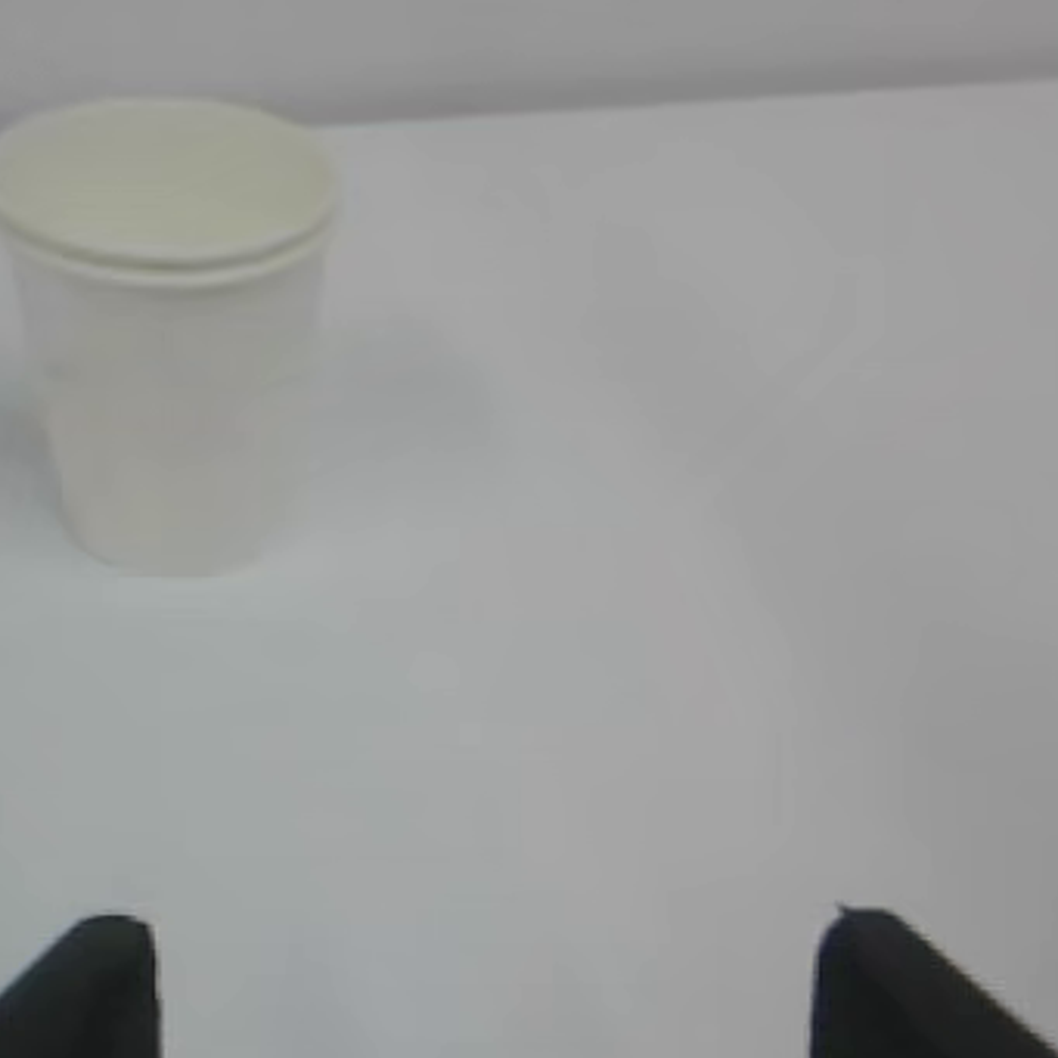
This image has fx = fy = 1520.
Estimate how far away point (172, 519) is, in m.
0.326
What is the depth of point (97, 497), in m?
0.326
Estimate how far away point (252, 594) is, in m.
0.334
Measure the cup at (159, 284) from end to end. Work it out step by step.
True size ≈ 10.1 cm
Opposite edges: (159, 100), (159, 572)
Apparent size = 572 - 100 = 472 px
